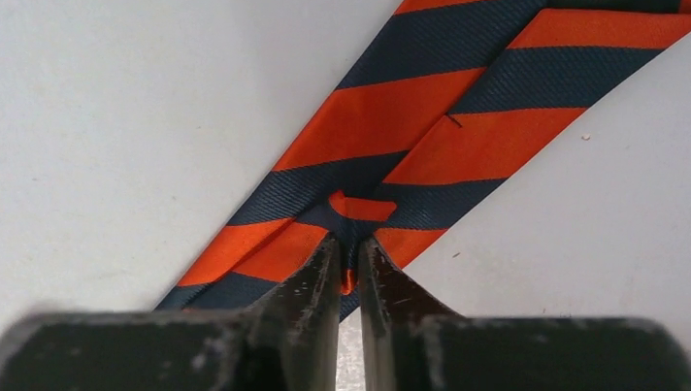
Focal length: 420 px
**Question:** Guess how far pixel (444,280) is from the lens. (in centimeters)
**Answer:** Maybe 16.5 centimeters.

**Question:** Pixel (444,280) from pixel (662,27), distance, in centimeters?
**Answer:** Approximately 10.8 centimeters.

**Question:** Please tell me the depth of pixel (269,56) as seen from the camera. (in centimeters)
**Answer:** Maybe 13.1 centimeters.

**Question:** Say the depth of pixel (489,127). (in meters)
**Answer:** That's 0.132 meters.

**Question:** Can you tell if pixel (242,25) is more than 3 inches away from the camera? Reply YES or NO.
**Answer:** YES

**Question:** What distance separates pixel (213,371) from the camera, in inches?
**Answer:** 1.4 inches from the camera.

